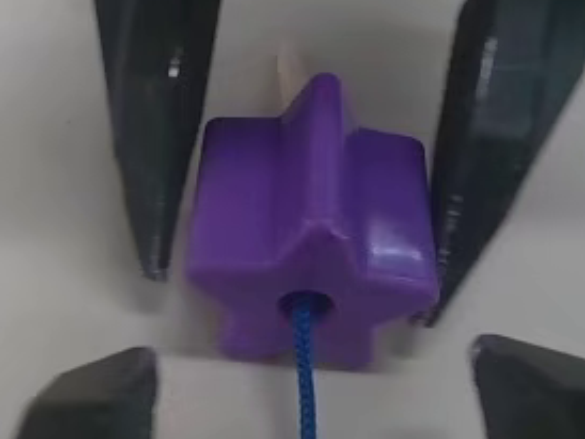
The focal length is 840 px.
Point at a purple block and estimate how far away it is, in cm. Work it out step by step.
Location: (314, 207)
Edges: (193, 221), (430, 221)
Size in pixels = 430 − 193 = 237 px
Physical size ≈ 3.1 cm
Distance = focal length × physical size ÷ size in pixels = 840 × 3.1 ÷ 237 = 11.0 cm
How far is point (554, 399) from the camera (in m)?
0.075
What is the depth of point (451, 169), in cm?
10.9
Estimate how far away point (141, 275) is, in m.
0.128
